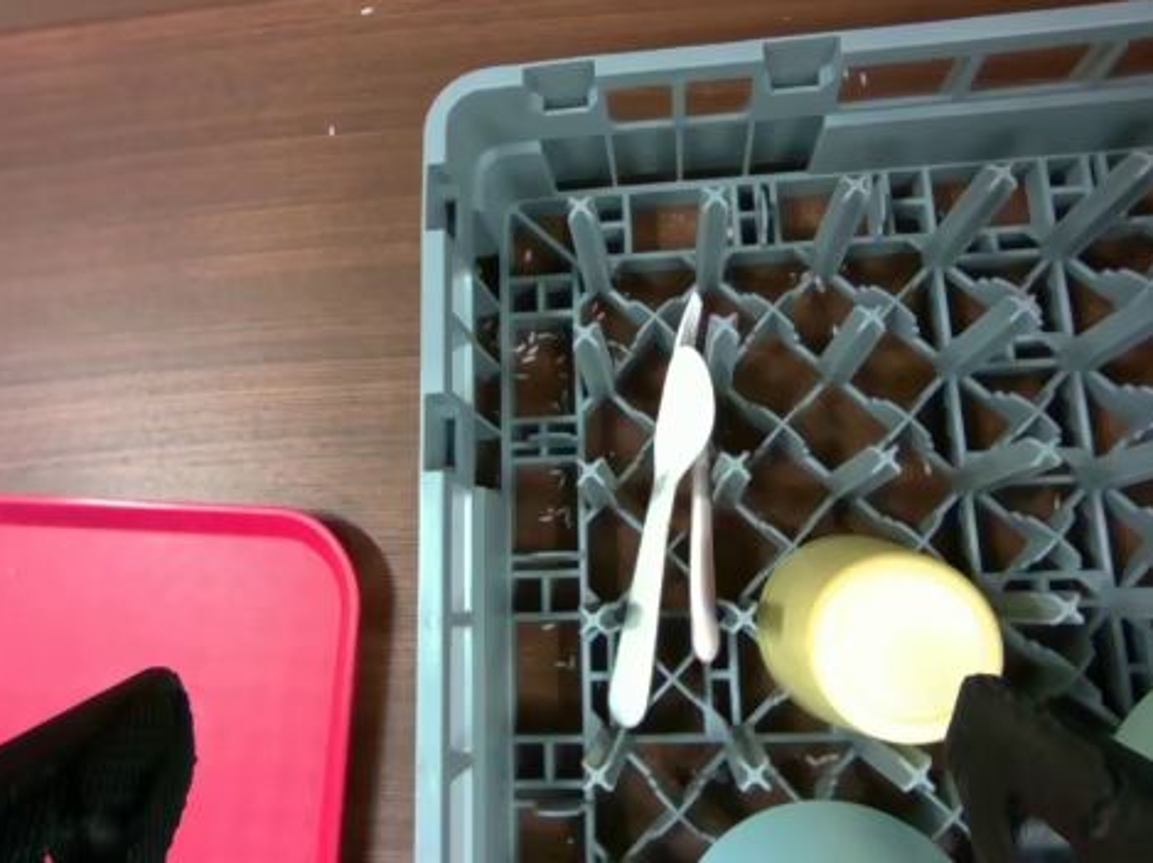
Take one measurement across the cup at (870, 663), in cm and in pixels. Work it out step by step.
Actual size ≈ 5.6 cm
Edge pixels: (850, 725), (908, 550)
Apparent size = √((908 − 850)² + (725 − 550)²) = 184 px
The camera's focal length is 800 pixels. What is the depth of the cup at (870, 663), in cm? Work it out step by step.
Depth = focal length × actual size / apparent size = 800 × 5.6 / 184 = 24.3 cm
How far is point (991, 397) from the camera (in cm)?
34.6
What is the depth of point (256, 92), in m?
0.46
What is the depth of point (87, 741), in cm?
7.5
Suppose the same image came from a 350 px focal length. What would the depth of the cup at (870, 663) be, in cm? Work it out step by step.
Depth = focal length × actual size / apparent size = 350 × 5.6 / 184 = 10.7 cm
